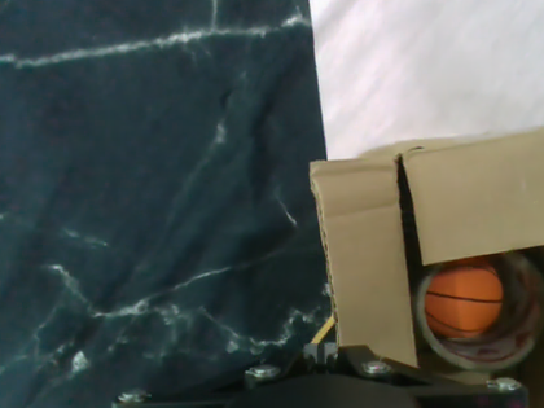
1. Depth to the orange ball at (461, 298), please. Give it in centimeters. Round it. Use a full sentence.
From where the picture was taken, the orange ball at (461, 298) is about 37 centimeters away.
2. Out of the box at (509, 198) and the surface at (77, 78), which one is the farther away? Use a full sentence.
Comparing the surface at (77, 78) and the box at (509, 198), the more distant object is the surface at (77, 78).
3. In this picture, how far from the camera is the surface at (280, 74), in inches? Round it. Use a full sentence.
The surface at (280, 74) has a depth from the camera of 17 inches.
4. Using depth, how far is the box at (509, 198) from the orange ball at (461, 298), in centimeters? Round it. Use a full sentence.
Measured point to point, the box at (509, 198) and the orange ball at (461, 298) are 10 centimeters apart.
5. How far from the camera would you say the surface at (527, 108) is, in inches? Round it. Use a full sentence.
Looking through the camera, the surface at (527, 108) is about 17 inches away.
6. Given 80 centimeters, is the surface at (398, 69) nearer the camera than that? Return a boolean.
true
